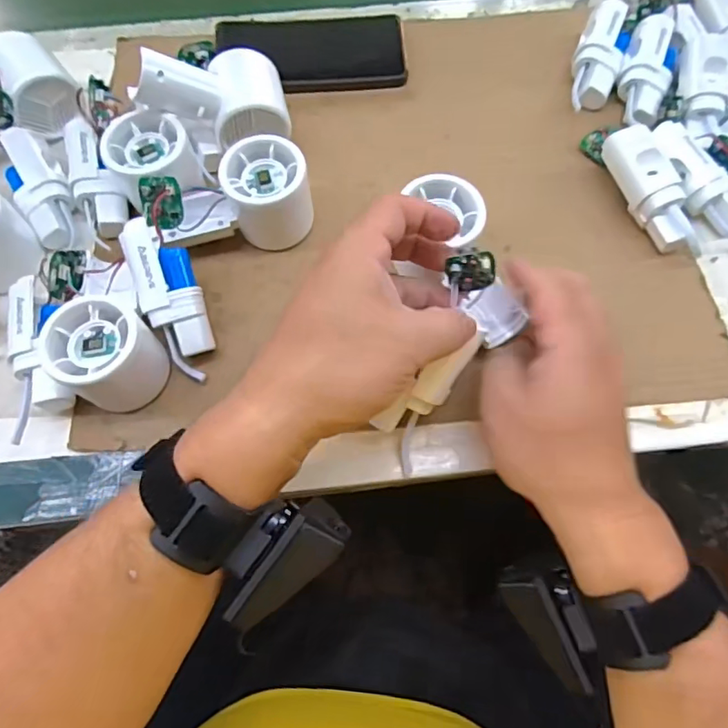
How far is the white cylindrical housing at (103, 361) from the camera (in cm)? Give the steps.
Endpoints: (50, 316), (162, 391)
Physical size ~ 8.5 cm
Size in pixels = sqrt((162 - 50)**2 + (391 - 316)**2) = 135 px
Focal length ~ 530 px
Depth = focal length * physical size / size in pixels = 530 * 8.5 / 135 = 33.4 cm
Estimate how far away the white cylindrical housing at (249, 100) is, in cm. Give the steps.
Endpoints: (235, 48), (254, 135)
Physical size ~ 6.8 cm
Size in pixels = sqrt((254 - 235)**2 + (135 - 48)**2) = 89 px
Depth = focal length * physical size / size in pixels = 530 * 6.8 / 89 = 40.5 cm
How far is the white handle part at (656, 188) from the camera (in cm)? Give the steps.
Endpoints: (620, 129), (680, 247)
Physical size ~ 9.6 cm
Size in pixels = sqrt((680 - 620)**2 + (247 - 129)**2) = 132 px
Depth = focal length * physical size / size in pixels = 530 * 9.6 / 132 = 38.5 cm
